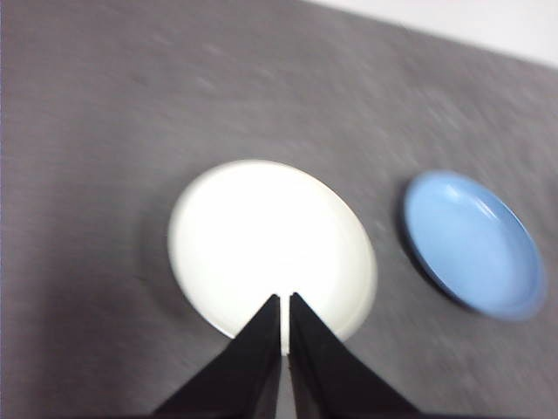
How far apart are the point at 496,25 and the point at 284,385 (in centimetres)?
83.9

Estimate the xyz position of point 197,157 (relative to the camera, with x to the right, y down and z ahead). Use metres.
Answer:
(-0.096, -0.057, 0.431)

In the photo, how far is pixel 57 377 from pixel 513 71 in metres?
1.001

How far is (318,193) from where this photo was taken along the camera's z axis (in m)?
0.443

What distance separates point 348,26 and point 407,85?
155 mm

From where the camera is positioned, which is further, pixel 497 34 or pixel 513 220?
pixel 497 34

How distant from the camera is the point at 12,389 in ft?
0.872

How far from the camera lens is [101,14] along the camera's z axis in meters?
0.494

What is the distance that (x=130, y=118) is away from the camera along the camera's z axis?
42.5 cm

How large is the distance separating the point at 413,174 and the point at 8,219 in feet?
1.537

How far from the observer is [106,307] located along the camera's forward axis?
316 millimetres

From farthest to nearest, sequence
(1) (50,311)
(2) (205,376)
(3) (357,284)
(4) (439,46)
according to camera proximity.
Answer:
(4) (439,46) > (3) (357,284) > (1) (50,311) > (2) (205,376)

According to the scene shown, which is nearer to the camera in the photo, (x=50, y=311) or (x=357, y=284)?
(x=50, y=311)

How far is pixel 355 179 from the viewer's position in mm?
504

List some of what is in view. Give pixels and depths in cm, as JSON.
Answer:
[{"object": "white plate", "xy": [261, 240], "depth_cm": 40.2}, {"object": "blue plate", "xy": [476, 245], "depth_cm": 51.5}]

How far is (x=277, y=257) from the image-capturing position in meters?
0.399

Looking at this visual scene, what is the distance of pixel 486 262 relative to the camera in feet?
1.657

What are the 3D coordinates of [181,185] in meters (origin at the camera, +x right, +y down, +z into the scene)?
(-0.106, -0.025, 0.405)
